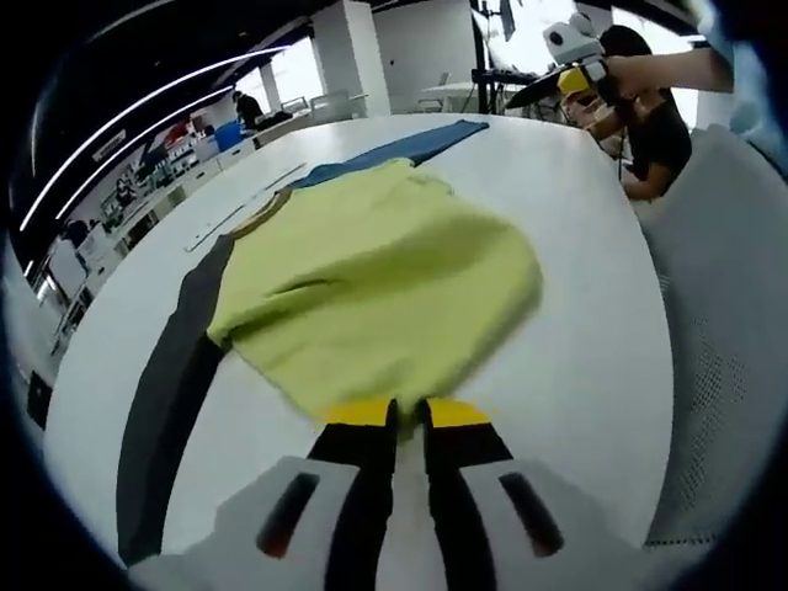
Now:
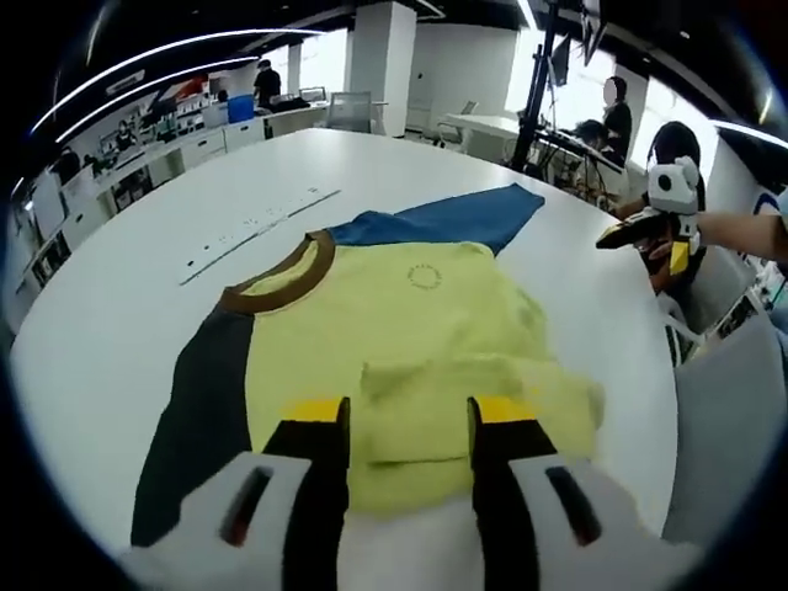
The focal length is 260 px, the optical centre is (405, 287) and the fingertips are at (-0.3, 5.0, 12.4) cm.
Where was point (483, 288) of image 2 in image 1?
[406, 189]
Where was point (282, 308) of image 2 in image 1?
[252, 232]
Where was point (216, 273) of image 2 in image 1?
[214, 235]
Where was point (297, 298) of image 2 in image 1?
[261, 224]
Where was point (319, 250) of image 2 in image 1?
[280, 196]
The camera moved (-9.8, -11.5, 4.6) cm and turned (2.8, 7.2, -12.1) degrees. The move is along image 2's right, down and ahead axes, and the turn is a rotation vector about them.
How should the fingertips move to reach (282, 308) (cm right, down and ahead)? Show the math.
Same point in image 1: (252, 232)
Lens distortion: too large to triangulate
Depth ≈ 20.8 cm
Right of the camera ≈ -10.7 cm
Down from the camera ≈ 1.8 cm
From the fingertips = (right, down, depth) - fingertips = (-10.7, 1.8, 20.8) - (-0.3, 5.0, 12.4) = (-10.4, -3.2, 8.4) cm
Between the fingers? no
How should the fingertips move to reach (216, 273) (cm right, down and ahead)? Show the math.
Same point in image 1: (214, 235)
Lens distortion: too large to triangulate
Depth ≈ 23.7 cm
Right of the camera ≈ -21.5 cm
Down from the camera ≈ -1.5 cm
From the fingertips = (right, down, depth) - fingertips = (-21.5, -1.5, 23.7) - (-0.3, 5.0, 12.4) = (-21.2, -6.5, 11.3) cm
Between the fingers? no
